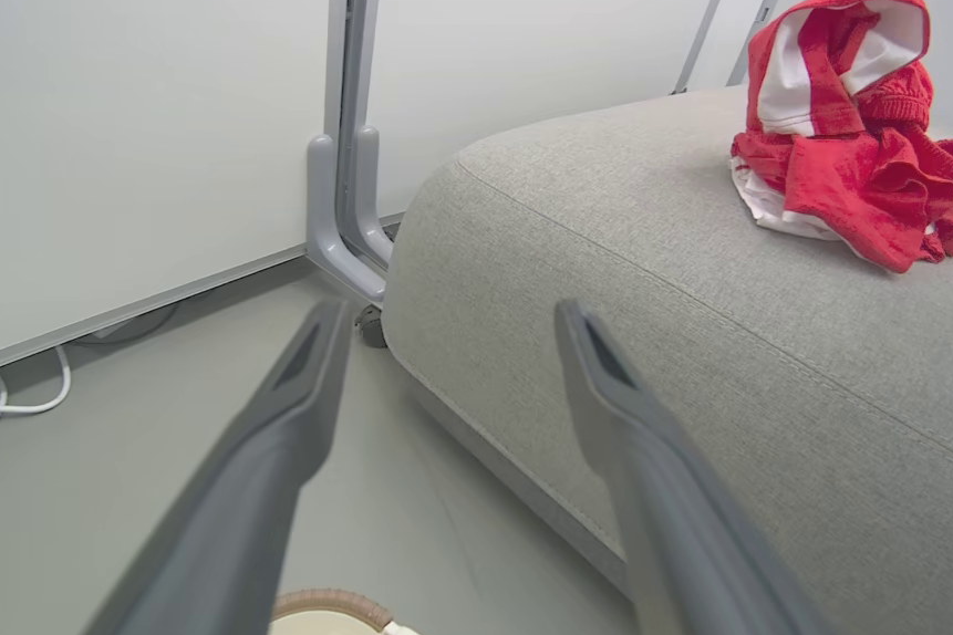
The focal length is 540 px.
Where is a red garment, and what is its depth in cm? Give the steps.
Pixel: (836, 145)
Edges: (796, 6), (906, 269)
Size in the image = sqrt((906 - 796)^2 + (269 - 6)^2) = 285 px
True size: about 20.0 cm
Distance = focal length * true size / size in the image = 540 * 20.0 / 285 = 37.9 cm
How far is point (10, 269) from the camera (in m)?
0.511
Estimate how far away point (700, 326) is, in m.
0.354
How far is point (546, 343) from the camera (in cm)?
42.0
